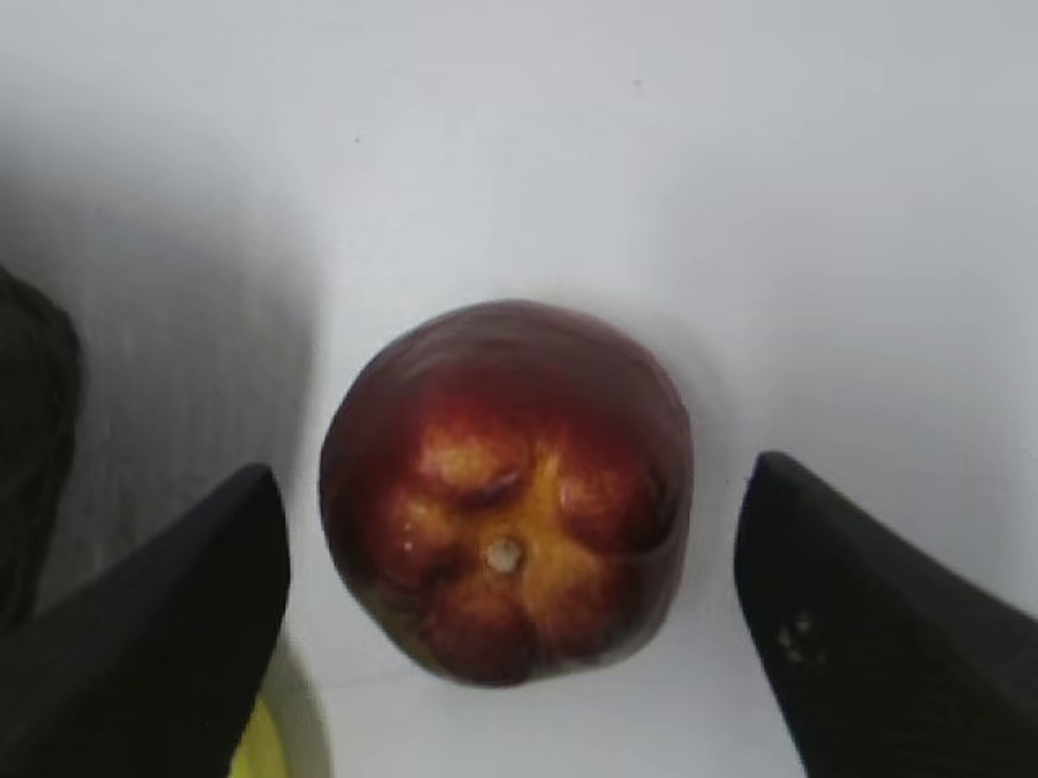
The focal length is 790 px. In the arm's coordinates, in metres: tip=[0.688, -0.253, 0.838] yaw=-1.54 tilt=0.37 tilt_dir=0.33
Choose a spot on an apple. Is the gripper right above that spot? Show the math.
Apple: at (506, 488)
Spot straight below the gripper: (514, 526)
Offset right in the picture ≈ 0.000 m
Offset up in the picture ≈ 0.009 m
Picture right, in the arm's axes = (cos(yaw), sin(yaw)) = (cos(-1.54), sin(-1.54)) = (0.031, -1.000)
Picture up, in the arm's axes = (-sin(yaw), cos(yaw)) = (1.000, 0.031)
Move = offset right × picture right + offset up × picture up = 0.000 × (0.031, -1.000) + 0.009 × (1.000, 0.031) = (0.009, 0.000) m
New position = tip + move = (0.688, -0.253) + (0.009, 0.000) = (0.697, -0.253) m
Distance to move = √(0.009² + 0.000²) = 0.009 m
Lined up (within 0.02 m)? 0.009 < 0.02, so yes
